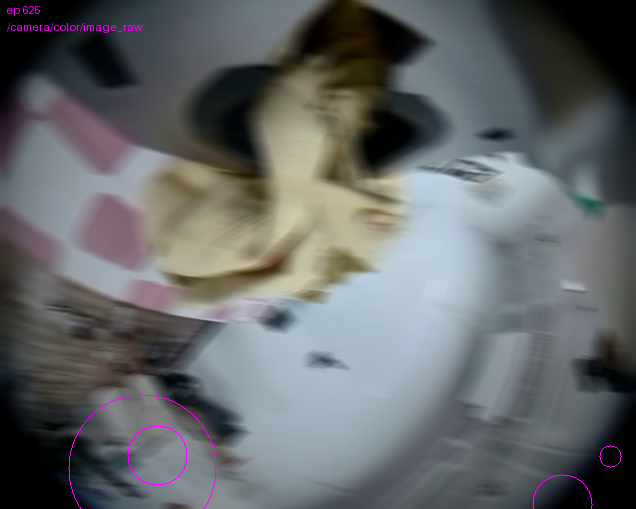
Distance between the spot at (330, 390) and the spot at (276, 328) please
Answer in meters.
1.28 metres

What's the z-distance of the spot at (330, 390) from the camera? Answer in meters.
1.20 metres

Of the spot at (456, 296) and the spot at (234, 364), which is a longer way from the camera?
the spot at (456, 296)

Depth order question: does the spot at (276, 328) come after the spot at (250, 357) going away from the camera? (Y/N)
N

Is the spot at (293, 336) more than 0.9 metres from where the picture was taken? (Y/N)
Y

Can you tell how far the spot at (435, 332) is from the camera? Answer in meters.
1.38 metres

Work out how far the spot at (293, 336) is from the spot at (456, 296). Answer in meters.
2.11 metres

